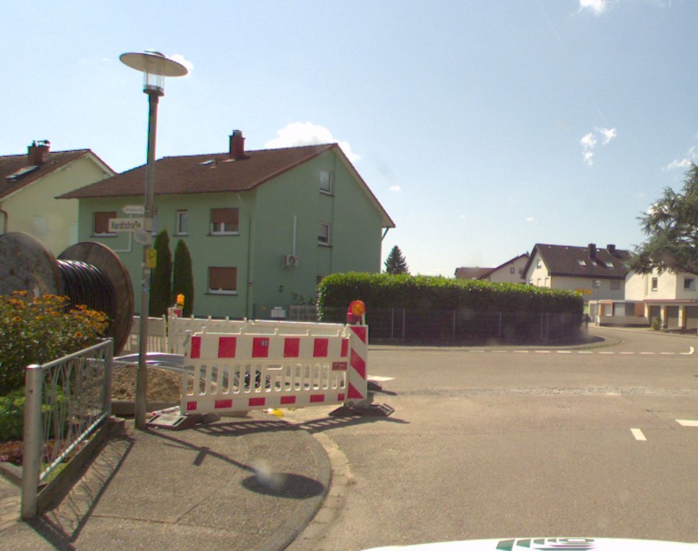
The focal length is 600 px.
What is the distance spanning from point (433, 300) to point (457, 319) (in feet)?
4.25

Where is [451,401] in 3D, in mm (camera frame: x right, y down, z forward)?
(1578, 1923, 9204)

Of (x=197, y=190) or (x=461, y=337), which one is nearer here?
(x=461, y=337)

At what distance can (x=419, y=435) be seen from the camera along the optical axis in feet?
23.6

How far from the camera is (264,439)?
780cm

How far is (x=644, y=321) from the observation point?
52737mm

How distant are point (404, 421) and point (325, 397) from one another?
48.4 inches

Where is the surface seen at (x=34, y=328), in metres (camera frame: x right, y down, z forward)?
(-3.09, 0.59, 7.62)

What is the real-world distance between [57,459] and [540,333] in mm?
22222

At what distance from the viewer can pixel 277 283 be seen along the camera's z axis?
1228 inches

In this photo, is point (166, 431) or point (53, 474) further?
point (166, 431)

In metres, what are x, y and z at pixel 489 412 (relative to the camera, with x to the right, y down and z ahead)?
(1.97, 1.91, 8.25)

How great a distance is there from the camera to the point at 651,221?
1707 inches

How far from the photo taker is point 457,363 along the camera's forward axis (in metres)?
14.5

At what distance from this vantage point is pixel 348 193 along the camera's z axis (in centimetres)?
3545

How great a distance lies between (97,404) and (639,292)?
6727cm

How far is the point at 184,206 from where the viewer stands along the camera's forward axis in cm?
3271

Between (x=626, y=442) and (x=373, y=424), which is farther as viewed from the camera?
(x=373, y=424)

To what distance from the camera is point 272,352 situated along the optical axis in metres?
8.34

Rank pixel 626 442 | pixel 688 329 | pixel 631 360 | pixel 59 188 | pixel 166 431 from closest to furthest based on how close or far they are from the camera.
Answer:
pixel 626 442
pixel 166 431
pixel 631 360
pixel 688 329
pixel 59 188

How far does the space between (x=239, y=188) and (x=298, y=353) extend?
71.3 feet

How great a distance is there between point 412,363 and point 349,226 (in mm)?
21812

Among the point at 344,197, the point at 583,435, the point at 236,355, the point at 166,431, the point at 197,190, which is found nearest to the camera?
the point at 583,435
